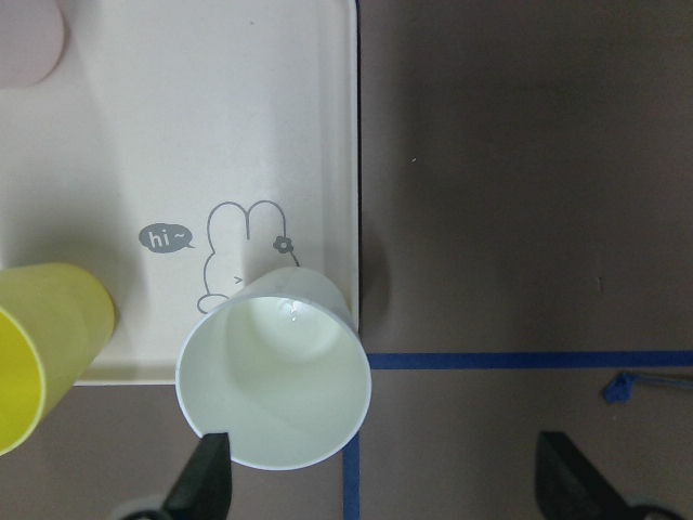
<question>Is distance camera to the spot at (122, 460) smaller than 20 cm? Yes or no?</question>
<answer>no</answer>
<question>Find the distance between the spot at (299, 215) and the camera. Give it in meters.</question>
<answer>about 0.266 m</answer>
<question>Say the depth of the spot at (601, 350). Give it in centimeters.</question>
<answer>about 28.6 cm</answer>
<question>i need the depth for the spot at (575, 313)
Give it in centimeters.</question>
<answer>about 28.1 cm</answer>
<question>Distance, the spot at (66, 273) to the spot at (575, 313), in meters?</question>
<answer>about 0.272 m</answer>
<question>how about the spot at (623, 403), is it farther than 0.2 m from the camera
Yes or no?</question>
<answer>yes</answer>
